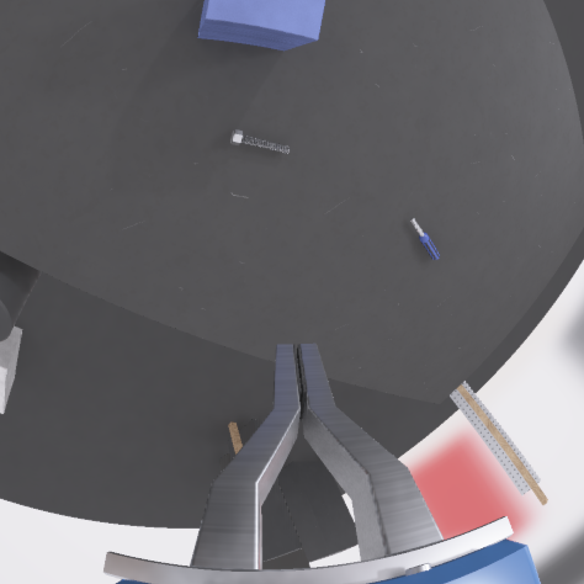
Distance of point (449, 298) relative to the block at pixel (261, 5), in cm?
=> 53.7
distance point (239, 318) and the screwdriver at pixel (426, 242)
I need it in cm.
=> 27.4
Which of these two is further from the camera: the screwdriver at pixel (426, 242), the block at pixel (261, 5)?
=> screwdriver
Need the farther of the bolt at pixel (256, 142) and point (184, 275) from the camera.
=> point (184, 275)
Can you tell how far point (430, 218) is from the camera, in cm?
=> 40.0
